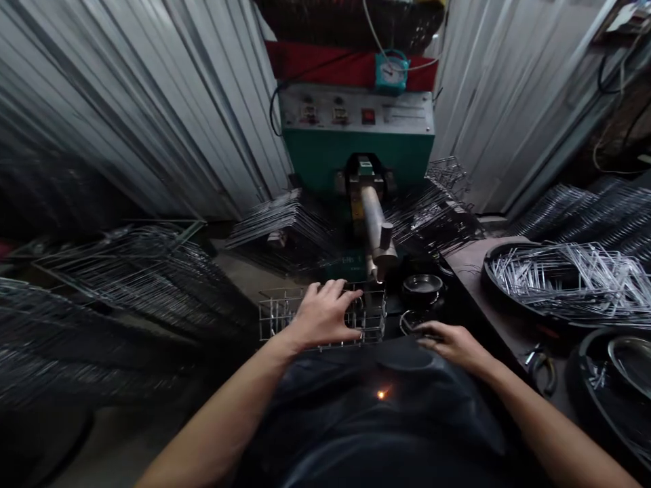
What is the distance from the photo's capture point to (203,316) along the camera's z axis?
93.4cm

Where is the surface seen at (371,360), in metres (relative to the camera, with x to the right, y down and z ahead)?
(0.106, 0.363, 0.487)

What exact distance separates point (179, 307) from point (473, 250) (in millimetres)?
1049

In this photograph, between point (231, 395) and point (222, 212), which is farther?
point (222, 212)

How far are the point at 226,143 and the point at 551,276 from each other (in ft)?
4.960

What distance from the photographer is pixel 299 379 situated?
18.30 inches

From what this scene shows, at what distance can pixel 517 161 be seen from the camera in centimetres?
107.8

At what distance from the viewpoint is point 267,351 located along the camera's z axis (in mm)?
318

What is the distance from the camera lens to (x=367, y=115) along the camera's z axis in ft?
1.603

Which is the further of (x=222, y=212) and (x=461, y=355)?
(x=222, y=212)

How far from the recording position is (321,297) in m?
0.358

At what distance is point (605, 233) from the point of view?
31.25 inches

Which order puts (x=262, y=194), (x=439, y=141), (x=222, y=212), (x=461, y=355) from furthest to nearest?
1. (x=222, y=212)
2. (x=262, y=194)
3. (x=439, y=141)
4. (x=461, y=355)

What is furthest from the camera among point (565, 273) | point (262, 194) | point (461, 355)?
point (262, 194)

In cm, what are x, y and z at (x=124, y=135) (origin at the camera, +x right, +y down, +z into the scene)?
(-77.1, -58.6, 117.7)

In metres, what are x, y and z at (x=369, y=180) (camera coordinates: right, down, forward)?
(0.106, -0.202, 0.514)

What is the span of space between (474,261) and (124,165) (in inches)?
65.97

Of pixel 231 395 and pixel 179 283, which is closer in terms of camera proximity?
pixel 231 395

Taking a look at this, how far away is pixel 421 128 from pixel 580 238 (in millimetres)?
1357

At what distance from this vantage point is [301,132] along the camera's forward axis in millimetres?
530

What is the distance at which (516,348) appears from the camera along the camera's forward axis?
1.431 feet

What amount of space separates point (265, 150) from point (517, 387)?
1.377 meters

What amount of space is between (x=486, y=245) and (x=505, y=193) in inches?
39.24
